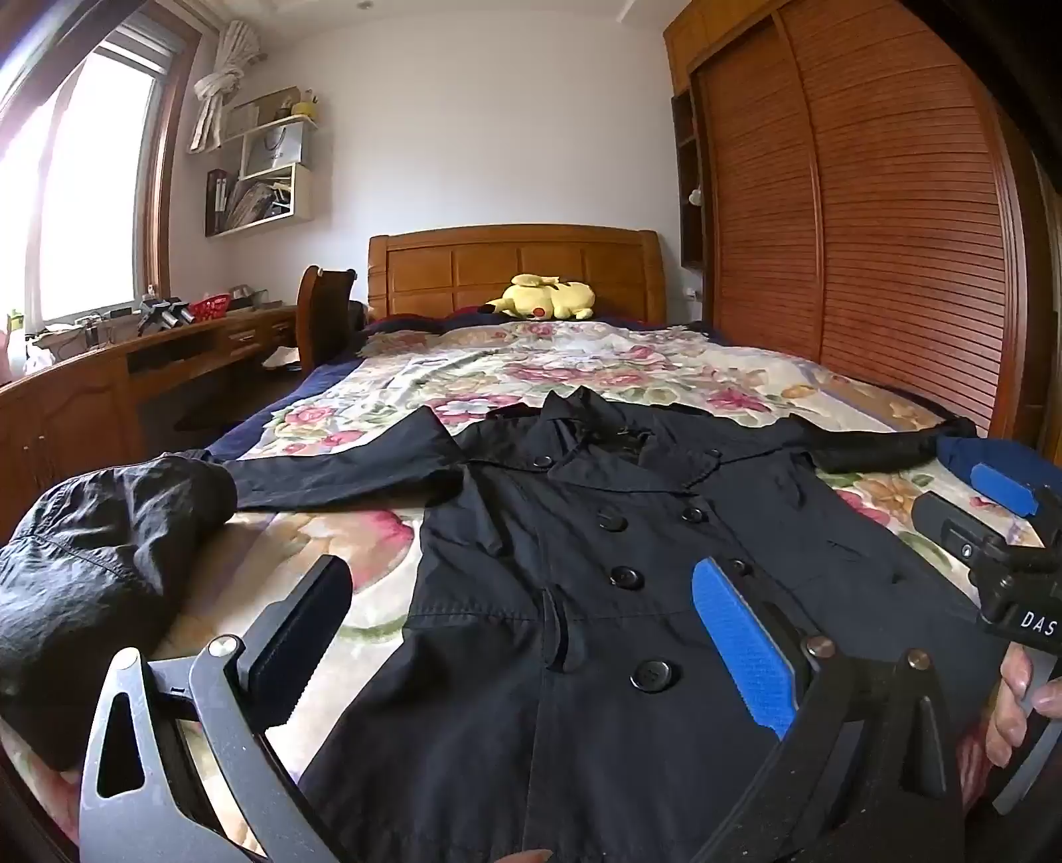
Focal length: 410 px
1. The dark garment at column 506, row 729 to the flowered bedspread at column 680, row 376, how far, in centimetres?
I get 91.4 cm.
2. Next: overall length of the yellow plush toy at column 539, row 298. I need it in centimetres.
It comes to about 36.7 cm.
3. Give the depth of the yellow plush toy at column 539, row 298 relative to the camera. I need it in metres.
Approximately 1.572 m.
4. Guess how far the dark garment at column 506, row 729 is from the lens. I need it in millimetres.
It's about 161 mm away.
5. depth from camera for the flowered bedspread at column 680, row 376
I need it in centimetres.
Roughly 92.8 cm from the viewpoint.
